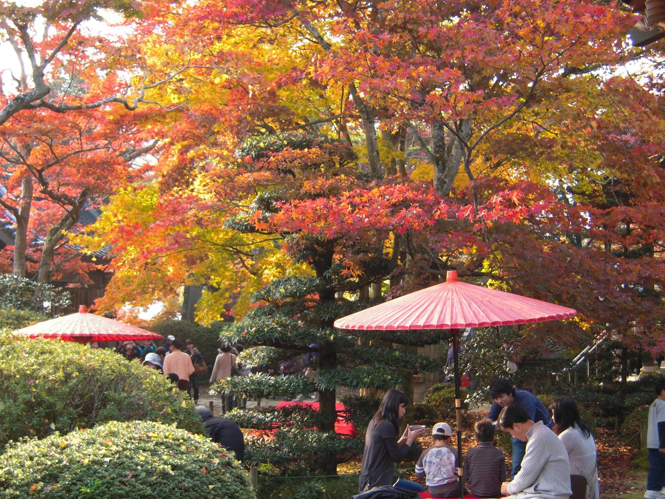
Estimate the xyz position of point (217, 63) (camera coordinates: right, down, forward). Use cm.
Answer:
(-199, -321, 1280)

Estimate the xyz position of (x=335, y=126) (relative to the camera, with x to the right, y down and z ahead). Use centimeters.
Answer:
(6, -228, 1380)

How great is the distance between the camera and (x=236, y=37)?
43.4 ft

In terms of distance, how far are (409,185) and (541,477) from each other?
448 centimetres

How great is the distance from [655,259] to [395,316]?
438cm

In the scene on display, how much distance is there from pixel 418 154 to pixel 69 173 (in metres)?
8.77

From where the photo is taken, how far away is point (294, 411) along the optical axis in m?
9.92

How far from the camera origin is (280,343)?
964 centimetres

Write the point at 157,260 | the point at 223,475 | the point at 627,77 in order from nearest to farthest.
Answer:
the point at 223,475, the point at 627,77, the point at 157,260

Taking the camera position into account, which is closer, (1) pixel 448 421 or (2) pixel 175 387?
(2) pixel 175 387

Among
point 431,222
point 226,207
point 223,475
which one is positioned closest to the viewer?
point 223,475

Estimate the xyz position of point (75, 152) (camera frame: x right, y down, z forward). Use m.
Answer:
(-5.83, -2.19, 16.72)

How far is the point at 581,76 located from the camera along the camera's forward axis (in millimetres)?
10693

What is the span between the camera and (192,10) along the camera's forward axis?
1188 cm

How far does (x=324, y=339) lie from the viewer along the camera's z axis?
9461 millimetres

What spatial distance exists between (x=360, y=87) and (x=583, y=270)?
3.62 metres

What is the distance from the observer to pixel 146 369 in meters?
7.17

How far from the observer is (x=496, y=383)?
7.30 meters

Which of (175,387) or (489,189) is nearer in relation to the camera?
(175,387)

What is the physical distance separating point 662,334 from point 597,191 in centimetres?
593

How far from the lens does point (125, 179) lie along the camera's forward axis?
17.5 meters

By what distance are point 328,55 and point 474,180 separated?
8.52 ft

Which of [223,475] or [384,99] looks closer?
[223,475]
